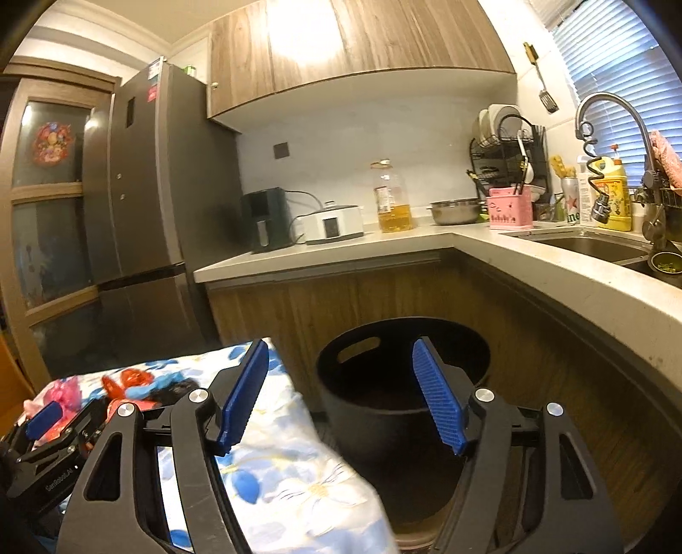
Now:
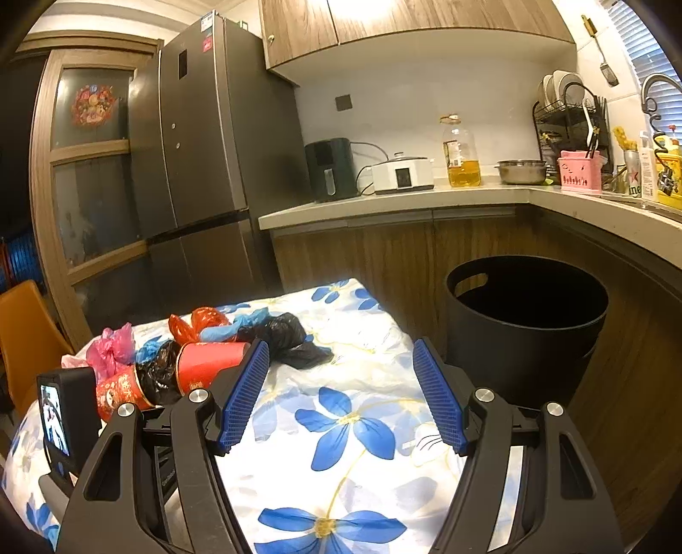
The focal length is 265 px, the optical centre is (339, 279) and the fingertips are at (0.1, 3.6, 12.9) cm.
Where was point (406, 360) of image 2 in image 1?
[284, 422]
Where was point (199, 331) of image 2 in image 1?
[125, 390]
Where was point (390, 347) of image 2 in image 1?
[276, 409]
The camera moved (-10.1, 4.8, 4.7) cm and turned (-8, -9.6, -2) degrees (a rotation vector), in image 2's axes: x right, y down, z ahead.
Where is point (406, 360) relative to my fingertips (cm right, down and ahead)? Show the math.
In image 1: (284, 422)
Lens distortion: too large to triangulate
Estimated depth ≈ 28.5 cm
Right of the camera ≈ 7.7 cm
Down from the camera ≈ 9.3 cm
From the fingertips = (right, down, depth) - fingertips = (7.7, 9.3, 28.5) - (0.1, 3.6, 12.9) = (7.6, 5.7, 15.6) cm
Would the fingertips close on that exact spot? no
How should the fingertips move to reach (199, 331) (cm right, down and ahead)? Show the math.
In image 1: (125, 390)
Lens distortion: too large to triangulate
Estimated depth ≈ 31.5 cm
Right of the camera ≈ -18.8 cm
Down from the camera ≈ 7.1 cm
From the fingertips = (right, down, depth) - fingertips = (-18.8, 7.1, 31.5) - (0.1, 3.6, 12.9) = (-18.9, 3.5, 18.6) cm
Would the fingertips close on that exact spot? no
